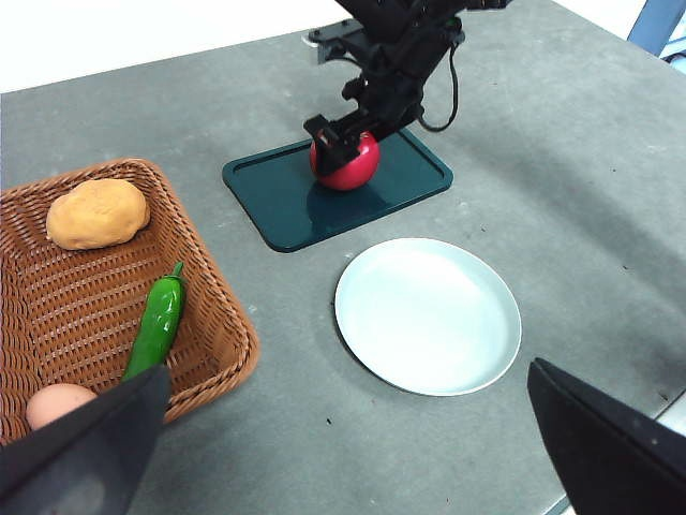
Within the frame, could more equal-width items be lined up side by side to the left of the basket seen at (72, 303) than to its right?
A: yes
B: no
Answer: B: no
Is the green pepper seen at (161, 317) most distant from the right or left edge of the photo?
A: right
B: left
Answer: A: right
Turning the photo 90 degrees so its left edge becomes the bottom, would the egg seen at (54, 401) be below or above the gripper?
A: above
B: below
Answer: B: below
Taking x to grow rightward, would the offset dx = x_centre - x_object for the basket seen at (72, 303) be positive or negative?
A: positive
B: negative
Answer: A: positive
Would a small leftward step of the gripper, as seen by the wrist camera, shrink its side-to-side gap to the egg seen at (54, 401)?
A: yes
B: no
Answer: A: yes
